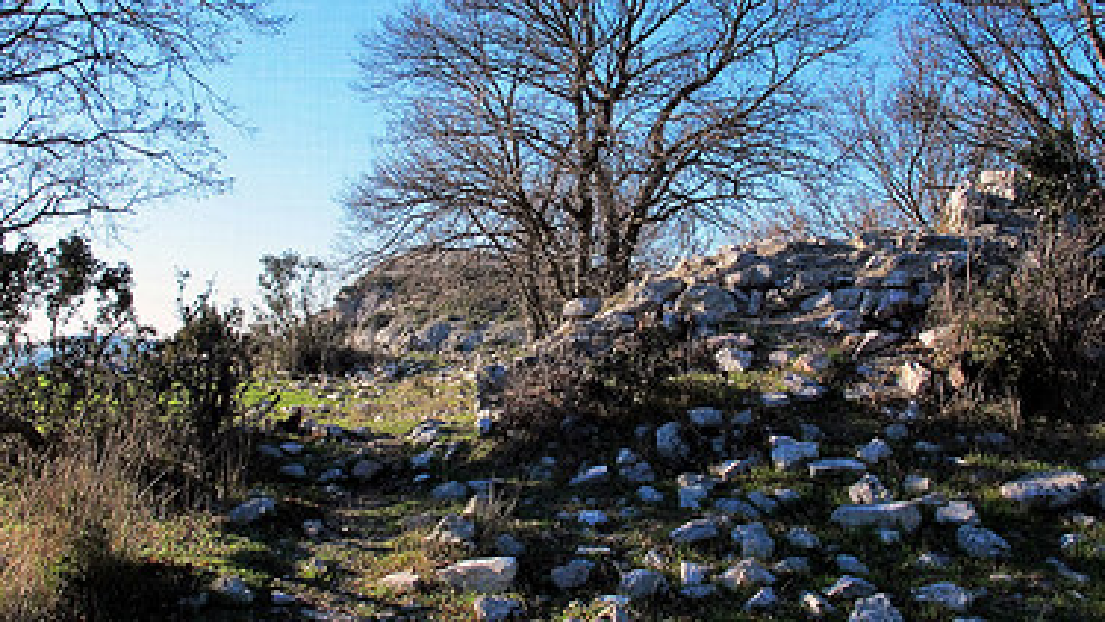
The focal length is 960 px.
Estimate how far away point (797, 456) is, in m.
6.486
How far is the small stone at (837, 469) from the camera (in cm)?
625.8
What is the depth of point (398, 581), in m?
5.062
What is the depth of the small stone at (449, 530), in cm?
558.2
